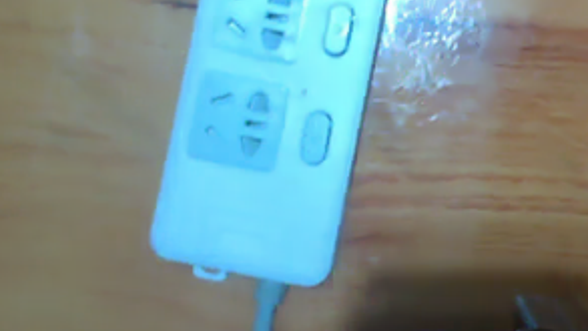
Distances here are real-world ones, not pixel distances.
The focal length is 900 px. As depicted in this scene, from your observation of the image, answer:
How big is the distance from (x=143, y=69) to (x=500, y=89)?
0.15 meters

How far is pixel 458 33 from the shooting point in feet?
1.20

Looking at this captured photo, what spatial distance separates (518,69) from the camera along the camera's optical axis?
0.37 m

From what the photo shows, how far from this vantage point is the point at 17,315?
0.38 meters

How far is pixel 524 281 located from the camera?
0.37 metres

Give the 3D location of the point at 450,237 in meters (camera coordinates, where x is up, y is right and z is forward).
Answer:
(-0.030, 0.064, 0.372)

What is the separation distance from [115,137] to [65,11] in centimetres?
5.4

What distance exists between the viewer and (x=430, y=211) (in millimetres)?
372

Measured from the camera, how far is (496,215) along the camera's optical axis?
0.37 m

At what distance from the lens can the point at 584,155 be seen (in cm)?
36.7

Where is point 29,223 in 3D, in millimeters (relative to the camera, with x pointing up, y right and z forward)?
(-23, -105, 380)

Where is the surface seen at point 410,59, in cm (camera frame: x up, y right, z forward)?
(4.3, 4.7, 36.6)

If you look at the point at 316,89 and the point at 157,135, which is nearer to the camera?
the point at 316,89

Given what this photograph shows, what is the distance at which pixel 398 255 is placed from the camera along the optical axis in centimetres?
37.4

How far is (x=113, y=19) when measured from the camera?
0.37 metres

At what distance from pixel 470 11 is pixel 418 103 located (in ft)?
0.14

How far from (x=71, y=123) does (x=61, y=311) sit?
0.07 metres

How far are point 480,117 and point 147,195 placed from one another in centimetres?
13.9

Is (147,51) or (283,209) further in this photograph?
(147,51)

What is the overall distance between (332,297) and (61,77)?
14.1 cm

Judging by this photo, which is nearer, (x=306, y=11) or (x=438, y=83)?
(x=306, y=11)
